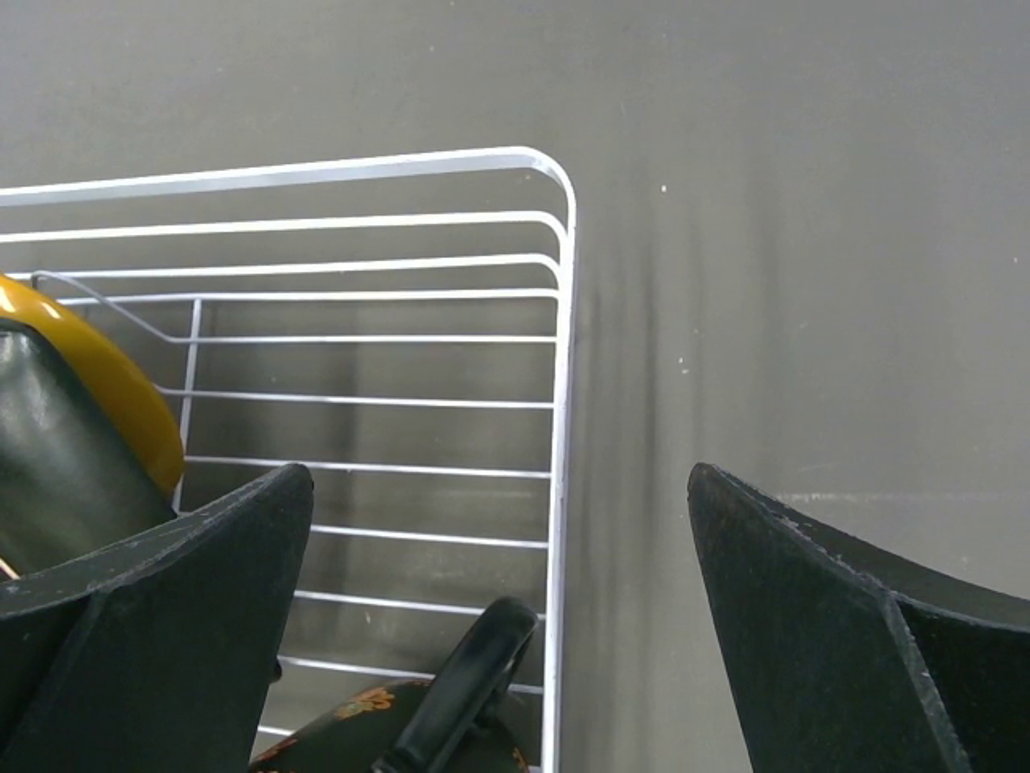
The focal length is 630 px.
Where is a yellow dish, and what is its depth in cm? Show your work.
Pixel: (148, 438)
Edges: (13, 280), (183, 465)
Size in the image = √((183 − 13)² + (465 − 280)²) = 251 px
True size ≈ 9.3 cm
Distance from the camera = focal length × true size ÷ size in the image = 630 × 9.3 ÷ 251 = 23.3 cm
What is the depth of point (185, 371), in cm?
34.4
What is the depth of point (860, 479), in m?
0.259
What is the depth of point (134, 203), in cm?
36.9
